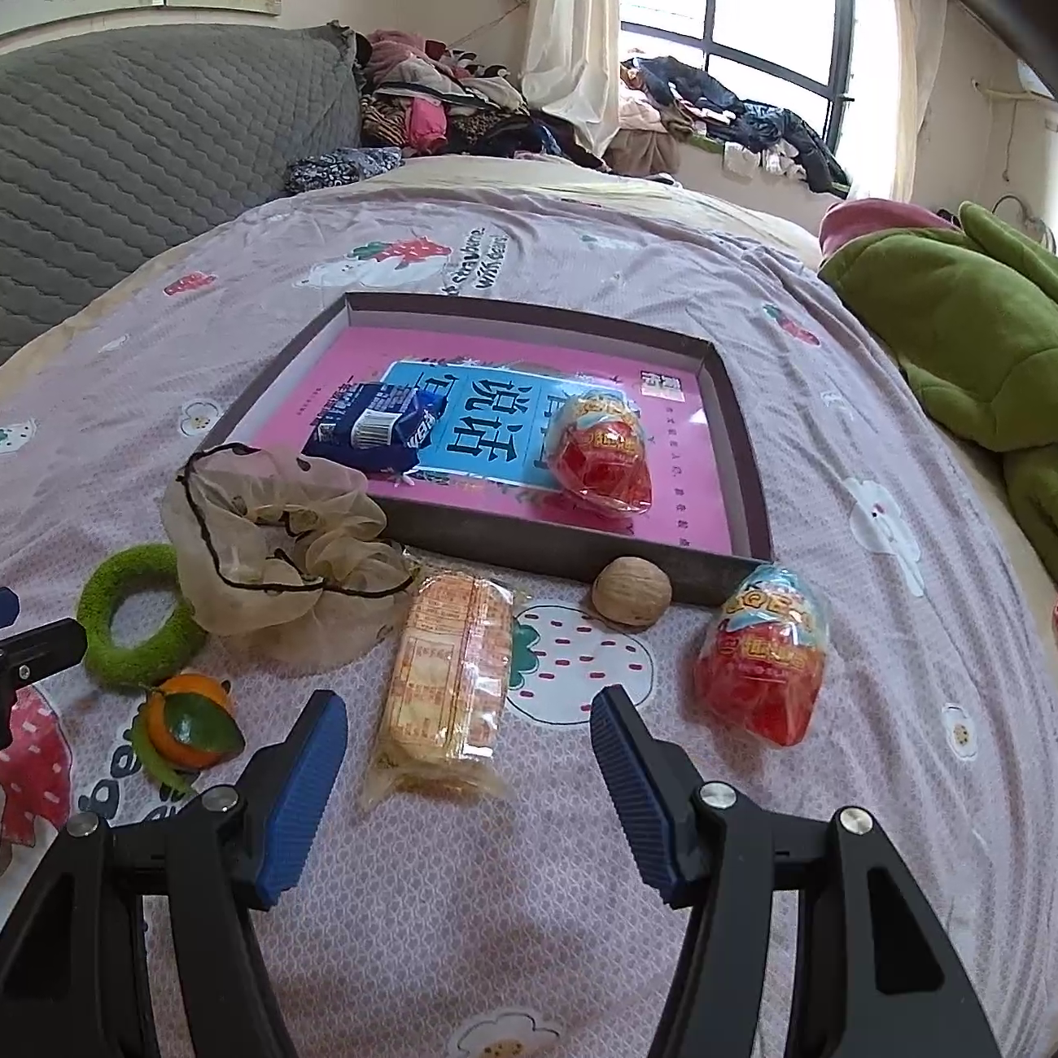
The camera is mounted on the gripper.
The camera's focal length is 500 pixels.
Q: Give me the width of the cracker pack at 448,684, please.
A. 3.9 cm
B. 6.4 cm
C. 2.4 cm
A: A. 3.9 cm
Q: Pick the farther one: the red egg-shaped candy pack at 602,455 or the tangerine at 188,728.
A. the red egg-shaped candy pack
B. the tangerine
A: A. the red egg-shaped candy pack
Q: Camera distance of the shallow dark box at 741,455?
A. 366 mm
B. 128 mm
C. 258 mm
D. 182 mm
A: C. 258 mm
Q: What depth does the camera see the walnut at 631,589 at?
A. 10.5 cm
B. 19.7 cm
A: B. 19.7 cm
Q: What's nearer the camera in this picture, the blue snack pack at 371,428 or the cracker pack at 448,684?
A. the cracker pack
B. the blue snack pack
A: A. the cracker pack
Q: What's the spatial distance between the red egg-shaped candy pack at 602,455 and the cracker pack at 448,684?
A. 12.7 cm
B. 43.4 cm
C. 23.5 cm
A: A. 12.7 cm
